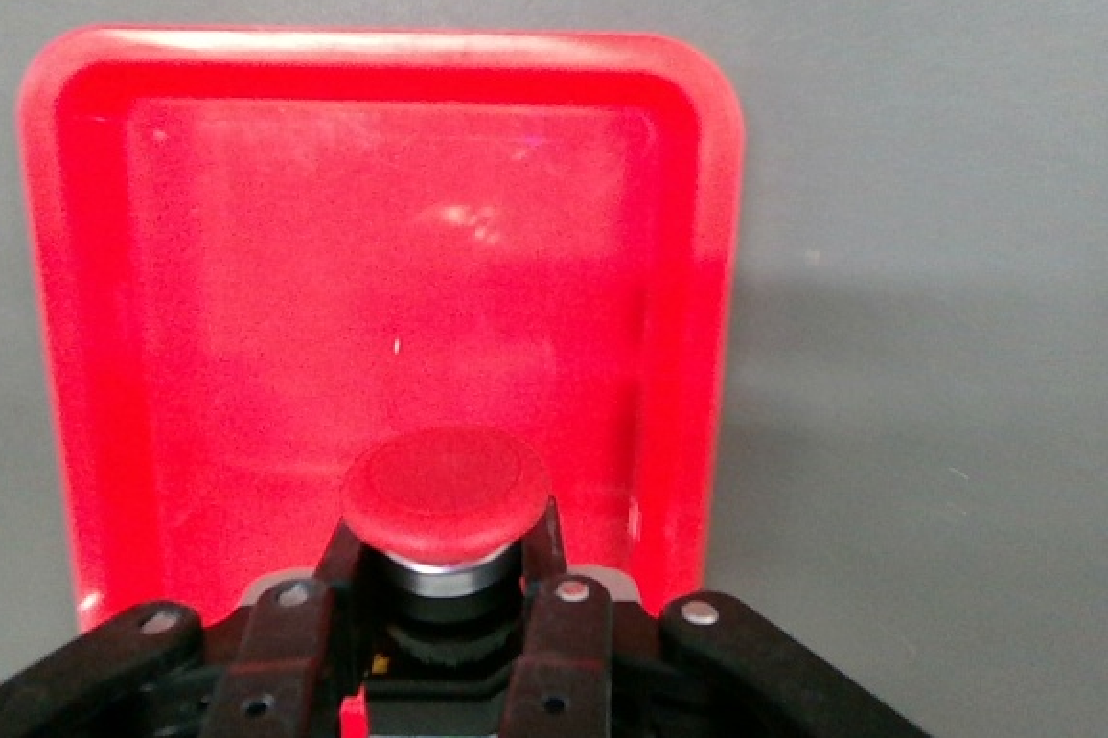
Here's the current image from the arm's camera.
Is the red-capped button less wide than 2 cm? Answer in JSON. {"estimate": false}
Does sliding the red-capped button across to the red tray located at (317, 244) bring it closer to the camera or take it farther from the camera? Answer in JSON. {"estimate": "farther"}
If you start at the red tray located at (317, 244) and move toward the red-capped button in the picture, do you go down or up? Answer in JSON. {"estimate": "down"}
